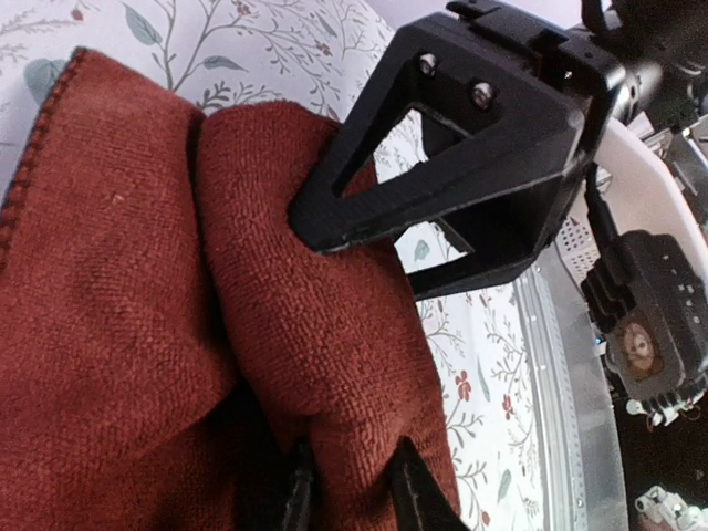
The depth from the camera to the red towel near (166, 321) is 7.9 cm.
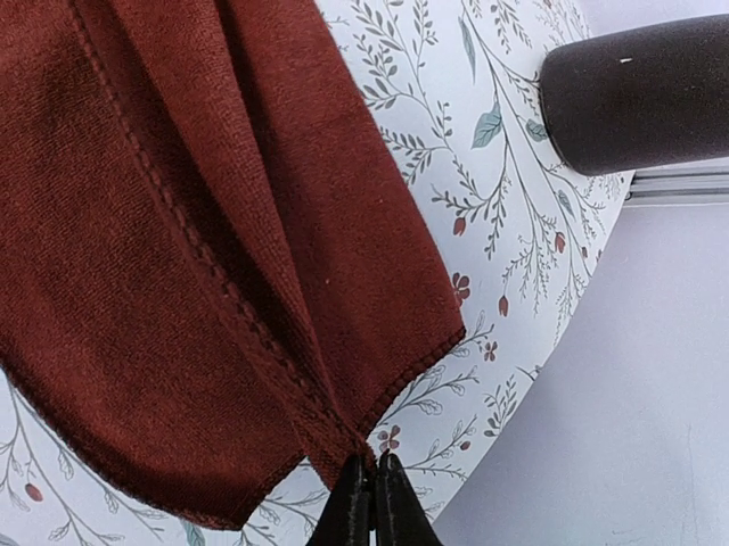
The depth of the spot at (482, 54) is 19.3 cm.
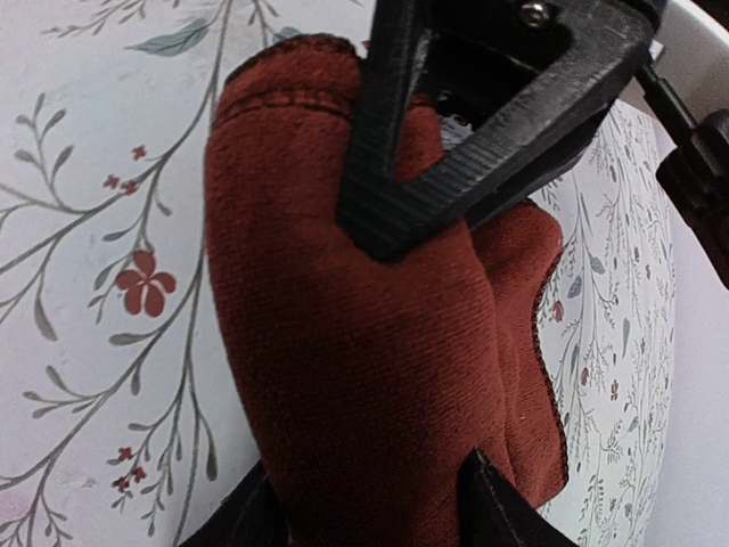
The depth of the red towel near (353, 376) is 6.5 cm.
